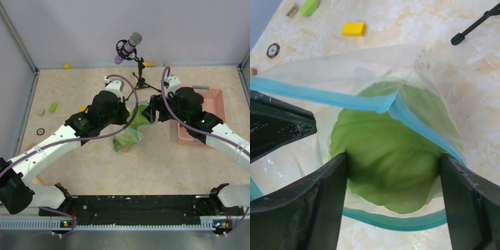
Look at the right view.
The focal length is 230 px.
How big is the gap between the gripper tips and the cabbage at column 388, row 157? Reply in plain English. Distance from the claw tips to the cabbage at column 388, row 157 is estimated at 1.7 cm.
